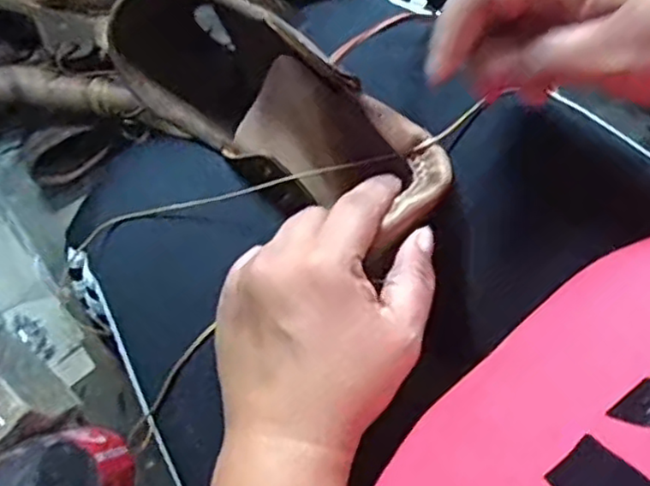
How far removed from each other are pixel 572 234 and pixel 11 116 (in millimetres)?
764

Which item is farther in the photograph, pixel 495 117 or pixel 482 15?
pixel 495 117

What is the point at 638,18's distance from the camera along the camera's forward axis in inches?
9.25

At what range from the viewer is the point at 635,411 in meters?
0.19

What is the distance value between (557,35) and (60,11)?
67.7cm

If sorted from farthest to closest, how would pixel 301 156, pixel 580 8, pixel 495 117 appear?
1. pixel 301 156
2. pixel 495 117
3. pixel 580 8

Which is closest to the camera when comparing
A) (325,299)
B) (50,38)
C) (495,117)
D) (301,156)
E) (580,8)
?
(580,8)

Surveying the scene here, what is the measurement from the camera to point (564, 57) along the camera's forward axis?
25.3 centimetres

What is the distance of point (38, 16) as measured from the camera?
29.96 inches

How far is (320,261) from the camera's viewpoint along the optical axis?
28.3cm

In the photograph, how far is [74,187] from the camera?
0.84 metres

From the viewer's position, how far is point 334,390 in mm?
277

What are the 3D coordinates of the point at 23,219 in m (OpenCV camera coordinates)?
(-0.360, -0.029, 0.837)

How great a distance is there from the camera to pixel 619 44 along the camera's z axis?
0.24 metres

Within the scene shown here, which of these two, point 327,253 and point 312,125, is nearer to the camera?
point 327,253

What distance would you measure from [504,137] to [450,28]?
88mm

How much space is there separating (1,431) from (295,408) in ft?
1.31

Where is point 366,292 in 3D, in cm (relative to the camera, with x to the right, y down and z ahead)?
(1.9, 2.1, 28.9)

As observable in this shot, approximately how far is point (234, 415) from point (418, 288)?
97 mm

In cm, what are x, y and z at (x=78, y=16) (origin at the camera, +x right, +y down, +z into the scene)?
(-28.3, -26.2, 78.6)

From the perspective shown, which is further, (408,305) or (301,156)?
(301,156)

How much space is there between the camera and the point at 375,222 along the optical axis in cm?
30.3

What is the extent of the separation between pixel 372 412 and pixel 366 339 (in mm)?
31
